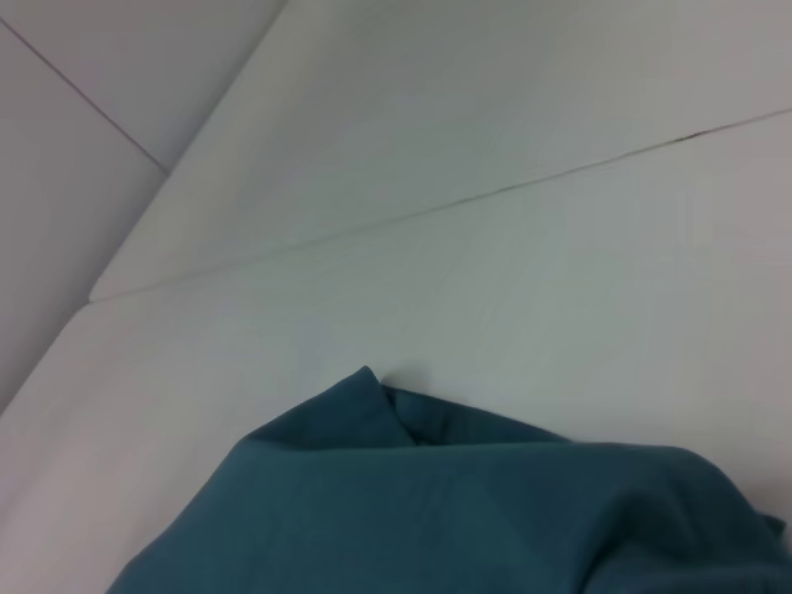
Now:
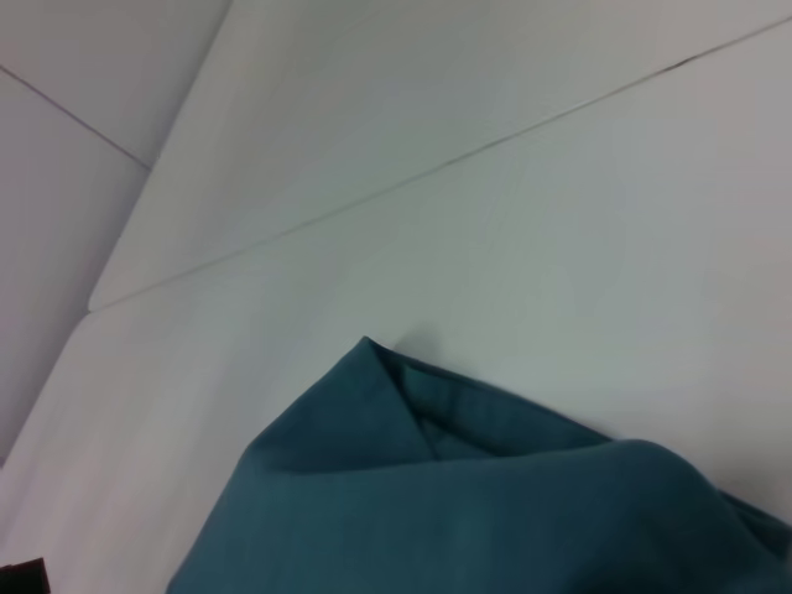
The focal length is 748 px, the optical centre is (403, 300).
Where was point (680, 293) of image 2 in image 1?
[672, 350]
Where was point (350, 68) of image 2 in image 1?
[379, 102]
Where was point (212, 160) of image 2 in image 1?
[231, 172]
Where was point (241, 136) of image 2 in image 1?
[264, 153]
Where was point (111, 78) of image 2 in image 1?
[143, 81]
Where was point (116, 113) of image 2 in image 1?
[143, 115]
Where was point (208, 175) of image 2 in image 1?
[226, 185]
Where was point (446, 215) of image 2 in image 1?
[456, 252]
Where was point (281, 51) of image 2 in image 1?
[312, 77]
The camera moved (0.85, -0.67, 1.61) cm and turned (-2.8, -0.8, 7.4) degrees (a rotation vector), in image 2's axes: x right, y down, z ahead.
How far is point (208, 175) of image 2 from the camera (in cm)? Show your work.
Match in image 1: (226, 185)
Lens distortion: small
Without the rotation = (226, 185) rotated by (2.8, 0.8, -7.4) degrees = (220, 171)
Disparity in x = 220 - 208 = 12 px
Pixels from centre = 220 - 403 = -183 px
Depth = (focal length * move right - pixels from centre * move ahead) / disparity = (748 * 0.85 - (-183) * 1.61) / 12 = (635.8 - (-294.63)) / 12 = 930.43 / 12 = 77.5 cm
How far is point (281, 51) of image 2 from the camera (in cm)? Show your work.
Match in image 1: (312, 77)
Lens distortion: small
Without the rotation = (312, 77) rotated by (2.8, 0.8, -7.4) degrees = (291, 50)
Disparity in x = 291 - 281 = 10 px
Pixels from centre = 291 - 403 = -112 px
Depth = (focal length * move right - pixels from centre * move ahead) / disparity = (748 * 0.85 - (-112) * 1.61) / 10 = (635.8 - (-180.32)) / 10 = 816.12 / 10 = 81.6 cm
